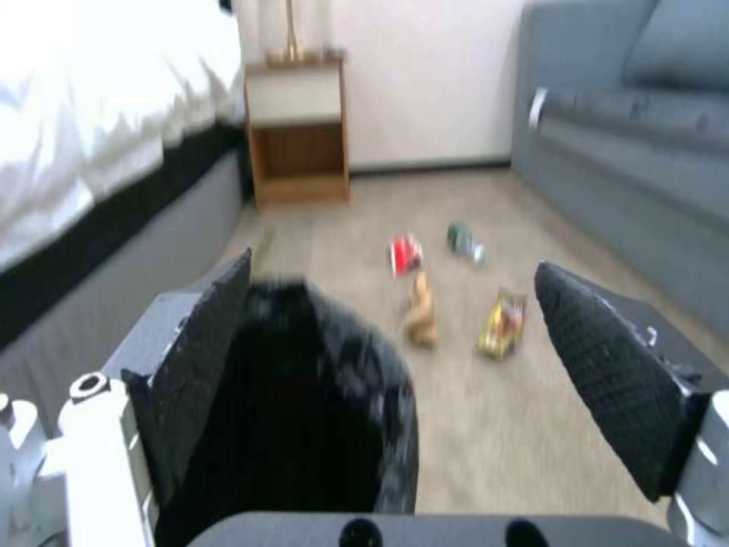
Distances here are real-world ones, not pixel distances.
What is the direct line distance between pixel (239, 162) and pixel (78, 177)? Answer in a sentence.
As the crow flies, pixel (239, 162) to pixel (78, 177) is 92.5 cm.
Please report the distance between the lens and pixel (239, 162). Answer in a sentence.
Pixel (239, 162) is at a depth of 151.8 cm.
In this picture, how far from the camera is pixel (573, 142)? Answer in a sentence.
From the viewpoint of this photo, pixel (573, 142) is 126.2 cm away.
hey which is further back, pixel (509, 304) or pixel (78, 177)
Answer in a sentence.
Of pixel (509, 304) and pixel (78, 177), the one farther from the camera is pixel (509, 304).
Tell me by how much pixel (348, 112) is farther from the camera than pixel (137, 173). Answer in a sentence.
Taking pixel (137, 173) as the reference, pixel (348, 112) is farther away by 105.5 cm.
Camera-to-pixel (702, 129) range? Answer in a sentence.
Measured from the camera, pixel (702, 129) is 79.8 cm away.
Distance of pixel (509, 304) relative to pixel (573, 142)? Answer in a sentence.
A string stretched from pixel (573, 142) to pixel (509, 304) would measure 64.4 cm.
